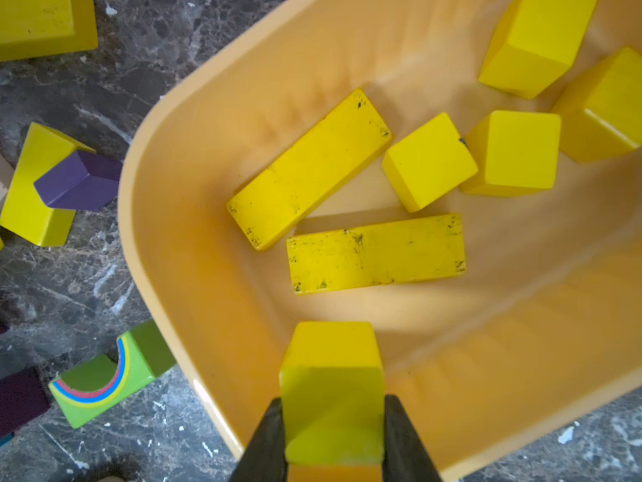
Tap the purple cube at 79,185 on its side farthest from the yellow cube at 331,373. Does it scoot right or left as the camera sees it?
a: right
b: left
a
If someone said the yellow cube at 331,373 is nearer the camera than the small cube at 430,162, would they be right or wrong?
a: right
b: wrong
a
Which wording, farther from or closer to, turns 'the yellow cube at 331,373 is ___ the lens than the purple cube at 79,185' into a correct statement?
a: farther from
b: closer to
b
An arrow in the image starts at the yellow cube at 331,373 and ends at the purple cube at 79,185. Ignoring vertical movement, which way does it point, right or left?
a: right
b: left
b
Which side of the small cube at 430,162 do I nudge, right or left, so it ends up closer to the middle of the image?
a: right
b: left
a
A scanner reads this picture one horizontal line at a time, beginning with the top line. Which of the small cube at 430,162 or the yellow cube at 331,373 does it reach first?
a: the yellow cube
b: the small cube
b
